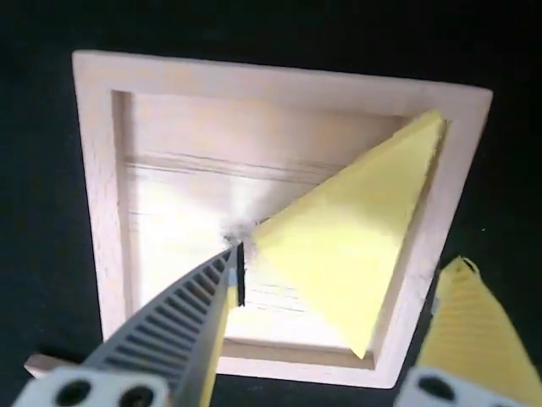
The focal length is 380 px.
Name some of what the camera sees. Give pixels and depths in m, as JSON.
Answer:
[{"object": "yellow triangle", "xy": [356, 246], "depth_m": 0.131}, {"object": "tray", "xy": [94, 170], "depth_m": 0.128}]

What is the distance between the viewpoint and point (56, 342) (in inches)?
6.60

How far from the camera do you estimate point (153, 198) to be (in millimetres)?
135

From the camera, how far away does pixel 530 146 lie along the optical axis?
122 millimetres

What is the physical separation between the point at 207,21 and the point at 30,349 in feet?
0.517

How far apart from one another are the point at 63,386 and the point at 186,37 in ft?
0.304

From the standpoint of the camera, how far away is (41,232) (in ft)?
0.472

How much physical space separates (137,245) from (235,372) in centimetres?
6.9

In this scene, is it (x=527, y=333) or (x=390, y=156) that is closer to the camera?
(x=390, y=156)

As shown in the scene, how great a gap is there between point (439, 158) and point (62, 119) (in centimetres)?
12.1

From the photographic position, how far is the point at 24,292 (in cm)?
15.7

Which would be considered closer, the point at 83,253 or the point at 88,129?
the point at 88,129

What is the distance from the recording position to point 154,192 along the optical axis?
13.4 centimetres

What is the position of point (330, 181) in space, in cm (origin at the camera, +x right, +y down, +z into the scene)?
(2.2, -0.6, 12.4)

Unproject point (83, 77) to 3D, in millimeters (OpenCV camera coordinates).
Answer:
(-53, -36, 115)

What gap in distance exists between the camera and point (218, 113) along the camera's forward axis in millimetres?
121

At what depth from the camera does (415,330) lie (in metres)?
0.154
